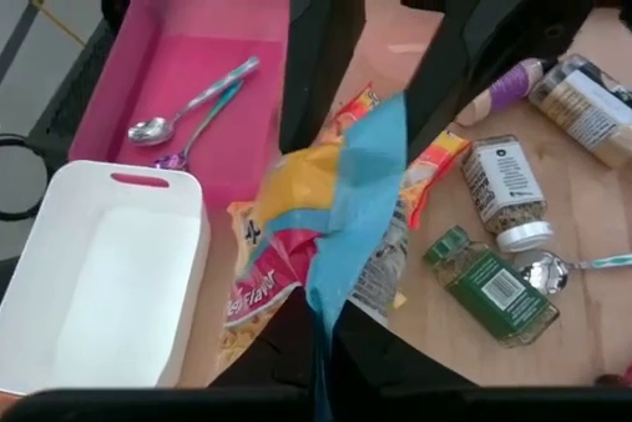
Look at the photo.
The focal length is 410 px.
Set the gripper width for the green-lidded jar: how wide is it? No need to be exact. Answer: 5 centimetres
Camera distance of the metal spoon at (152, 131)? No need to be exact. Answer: 44 centimetres
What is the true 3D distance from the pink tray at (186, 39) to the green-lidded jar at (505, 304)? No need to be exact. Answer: 47 centimetres
